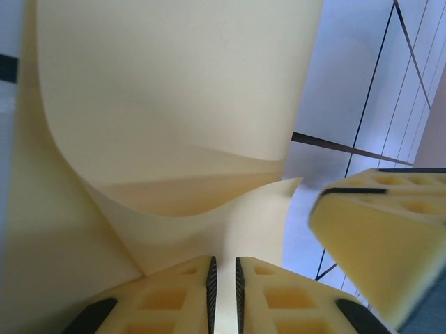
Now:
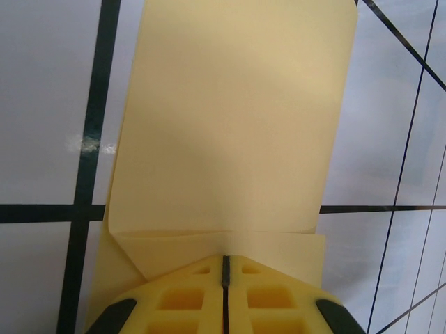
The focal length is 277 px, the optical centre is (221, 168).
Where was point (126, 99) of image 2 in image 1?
out of view
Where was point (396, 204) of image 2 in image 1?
[354, 146]
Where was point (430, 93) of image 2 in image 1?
[394, 36]
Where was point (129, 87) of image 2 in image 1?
out of view
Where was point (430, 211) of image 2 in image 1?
[378, 160]
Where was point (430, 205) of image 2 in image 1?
[380, 154]
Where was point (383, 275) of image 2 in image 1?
hidden
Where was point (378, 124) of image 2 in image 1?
[349, 55]
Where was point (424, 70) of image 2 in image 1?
[394, 7]
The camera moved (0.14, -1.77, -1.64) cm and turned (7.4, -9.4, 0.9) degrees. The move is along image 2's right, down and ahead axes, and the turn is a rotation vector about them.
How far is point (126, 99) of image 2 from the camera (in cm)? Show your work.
Same point in image 1: out of view, so can't triangulate
Depth by eye ≈ 6.6 cm
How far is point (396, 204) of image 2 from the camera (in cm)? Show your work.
Same point in image 1: (354, 146)
Lens distortion: small
Corrected for the turn = (354, 146) rotated by (-7.4, 9.4, -0.9) degrees = (415, 179)
Parallax in y = 179 - 204 = -25 px
Pixels from centre = 179 - 168 = 11 px
Depth = (focal length × move down - pixels from centre × move ahead) / parallax = (277 × (-1.77) - 11 × (-1.64)) / (-25) = (-490.29 - (-18.04)) / (-25) = -472.25 / (-25) = 18.9 cm
